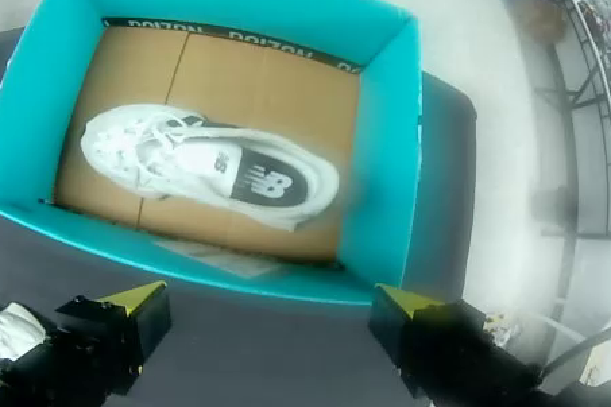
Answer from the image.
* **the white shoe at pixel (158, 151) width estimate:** 0.074 m
